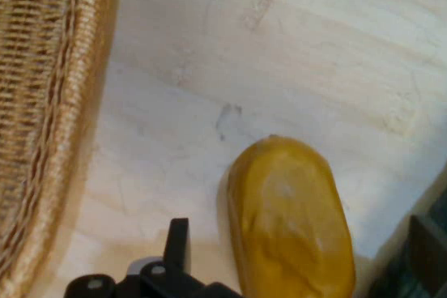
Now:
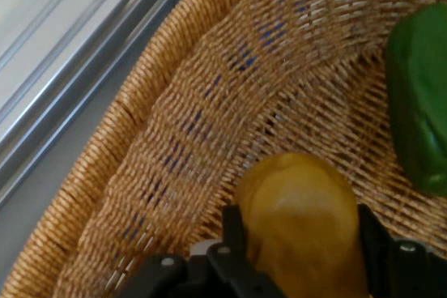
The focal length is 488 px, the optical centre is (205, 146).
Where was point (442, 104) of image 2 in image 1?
out of view
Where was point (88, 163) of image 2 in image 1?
out of view
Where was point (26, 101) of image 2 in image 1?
out of view
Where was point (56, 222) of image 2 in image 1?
out of view
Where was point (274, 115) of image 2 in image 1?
out of view
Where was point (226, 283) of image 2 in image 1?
on the gripper
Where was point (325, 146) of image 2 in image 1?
out of view
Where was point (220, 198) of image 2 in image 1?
out of view
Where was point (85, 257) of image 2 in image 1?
out of view
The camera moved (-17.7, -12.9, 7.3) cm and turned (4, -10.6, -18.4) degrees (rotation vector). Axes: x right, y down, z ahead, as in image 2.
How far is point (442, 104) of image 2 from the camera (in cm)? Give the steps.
Same point in image 1: out of view, so can't triangulate
Depth by eye ≈ 20.0 cm
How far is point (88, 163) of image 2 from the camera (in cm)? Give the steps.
Same point in image 1: out of view, so can't triangulate
Depth by eye ≈ 21.7 cm
